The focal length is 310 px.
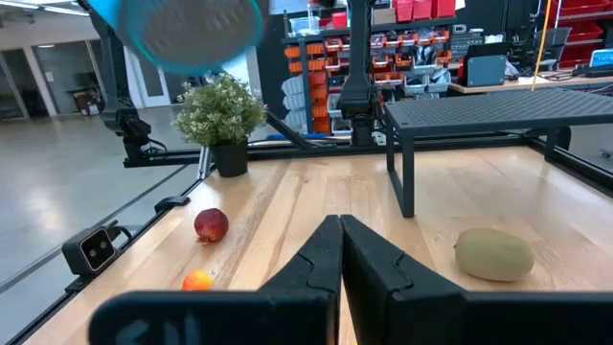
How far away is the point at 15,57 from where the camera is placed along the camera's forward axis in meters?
4.384

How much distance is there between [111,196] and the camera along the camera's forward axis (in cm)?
288.4

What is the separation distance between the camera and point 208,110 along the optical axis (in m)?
0.594

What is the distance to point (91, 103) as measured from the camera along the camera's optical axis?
4.741 meters

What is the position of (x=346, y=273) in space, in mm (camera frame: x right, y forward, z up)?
(11, 88, -28)

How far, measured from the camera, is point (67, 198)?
115.28 inches

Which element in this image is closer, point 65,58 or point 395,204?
point 395,204

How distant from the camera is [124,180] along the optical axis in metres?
3.277

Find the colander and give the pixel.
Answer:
(194, 32)

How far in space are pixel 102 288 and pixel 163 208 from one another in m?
0.218

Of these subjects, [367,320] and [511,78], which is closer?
[367,320]

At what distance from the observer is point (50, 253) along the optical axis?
6.709 feet

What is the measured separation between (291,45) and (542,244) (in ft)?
8.870

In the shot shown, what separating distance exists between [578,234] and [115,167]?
4.306m

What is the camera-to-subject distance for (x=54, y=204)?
2.834 m

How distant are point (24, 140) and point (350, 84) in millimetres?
6538

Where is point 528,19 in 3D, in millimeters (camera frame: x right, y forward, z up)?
(2674, 3714, 1870)

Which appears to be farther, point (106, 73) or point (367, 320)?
point (106, 73)
